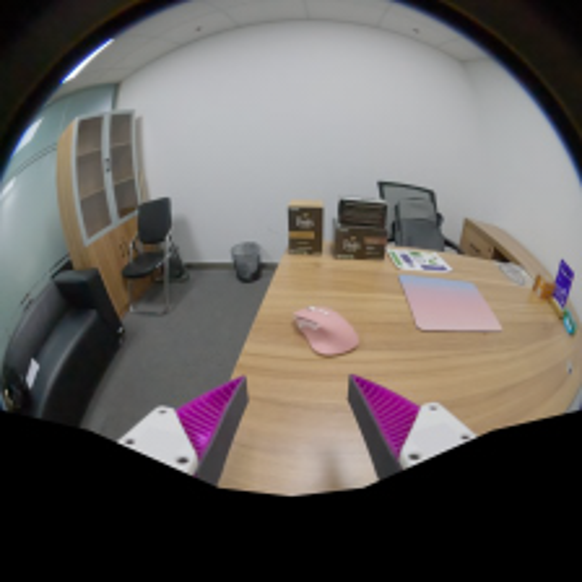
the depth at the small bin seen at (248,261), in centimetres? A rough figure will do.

Roughly 180 cm.

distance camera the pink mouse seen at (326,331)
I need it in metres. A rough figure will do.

I'd say 0.38 m.

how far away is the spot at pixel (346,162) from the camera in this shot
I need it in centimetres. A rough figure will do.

It's 149 cm away.

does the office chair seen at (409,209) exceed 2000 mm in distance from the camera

no

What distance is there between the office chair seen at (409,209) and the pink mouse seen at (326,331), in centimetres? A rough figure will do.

The distance is about 117 cm.

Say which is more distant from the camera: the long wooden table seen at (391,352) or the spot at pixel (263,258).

I think the spot at pixel (263,258).

